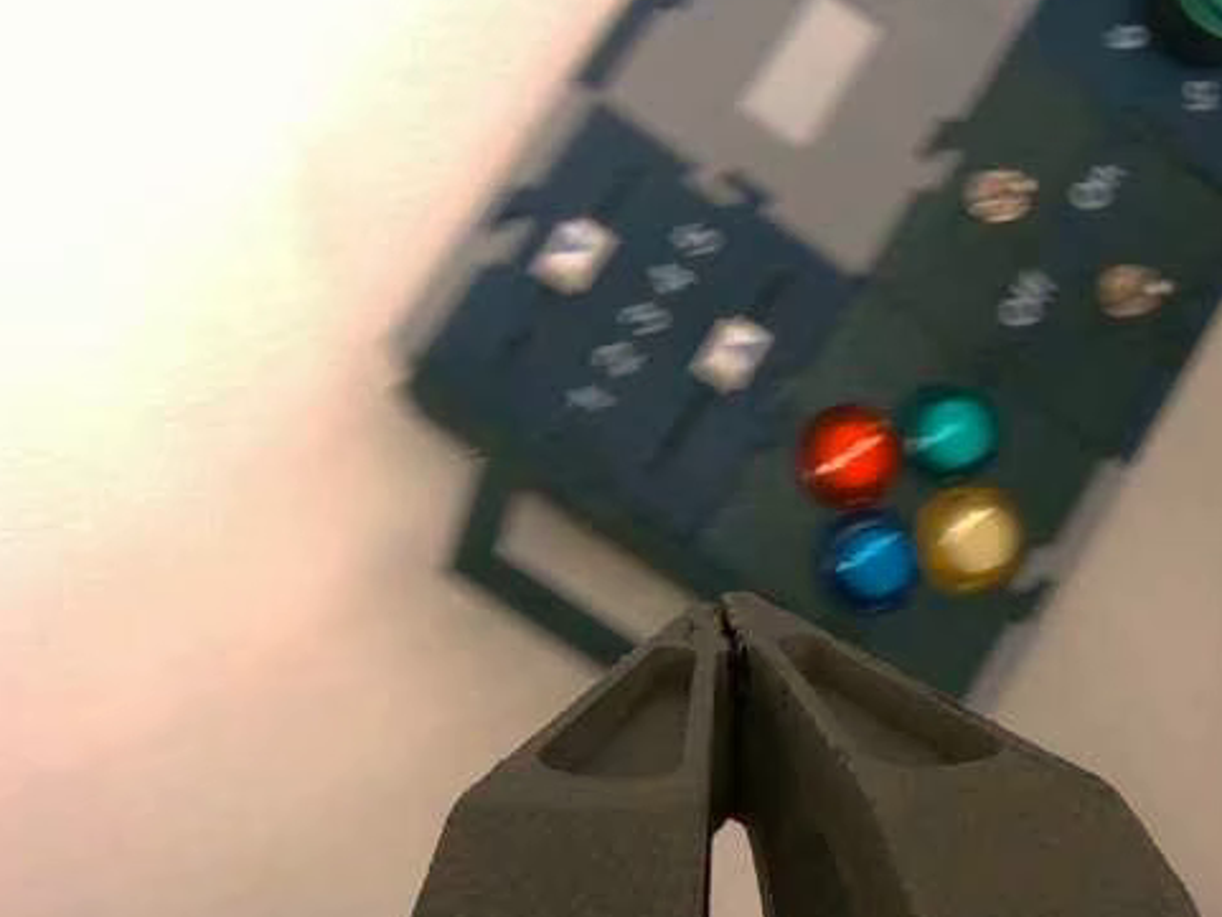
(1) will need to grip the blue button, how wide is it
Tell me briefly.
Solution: Just about 0.026 metres.
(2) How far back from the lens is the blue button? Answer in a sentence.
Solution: I'd estimate 0.329 metres.
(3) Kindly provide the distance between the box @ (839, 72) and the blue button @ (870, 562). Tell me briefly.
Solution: Approximately 0.155 metres.
